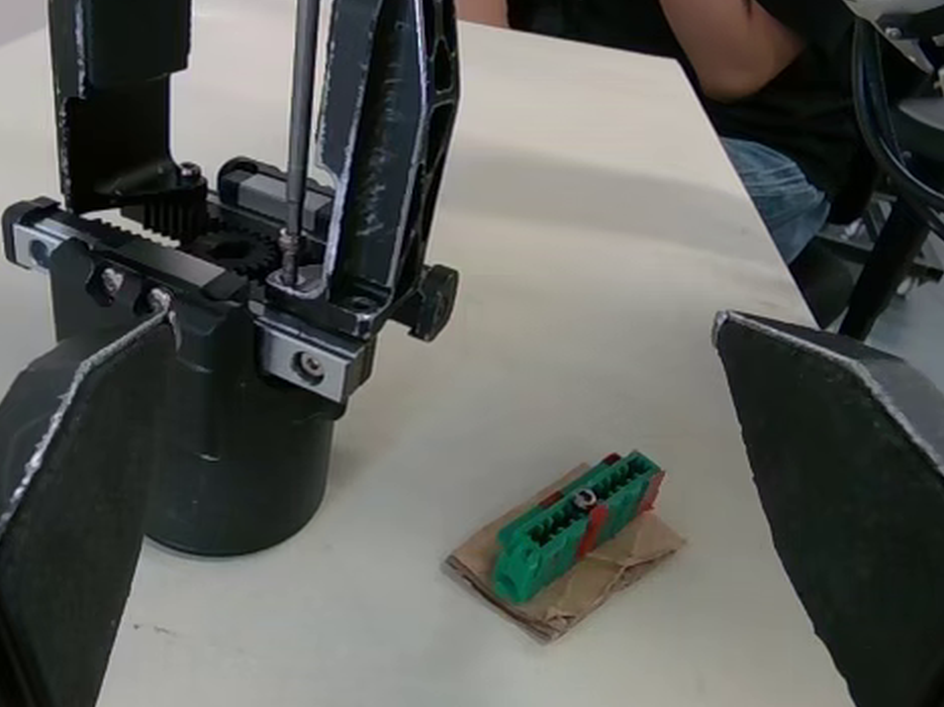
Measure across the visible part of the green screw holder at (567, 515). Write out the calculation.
Actual span: about 1.5 cm
Edge pixels: (552, 495), (592, 549)
Apparent span = sqrt((592 - 552)^2 + (549 - 495)^2) = 67 px
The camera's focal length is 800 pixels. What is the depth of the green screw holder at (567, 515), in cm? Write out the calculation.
Depth = focal length * actual span / apparent span = 800 * 1.5 / 67 = 17.9 cm
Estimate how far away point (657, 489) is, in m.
0.19
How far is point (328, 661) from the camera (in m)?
0.15
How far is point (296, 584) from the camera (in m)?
0.17
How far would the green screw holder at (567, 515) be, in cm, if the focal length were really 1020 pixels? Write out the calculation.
Depth = focal length * actual span / apparent span = 1020 * 1.5 / 67 = 22.8 cm
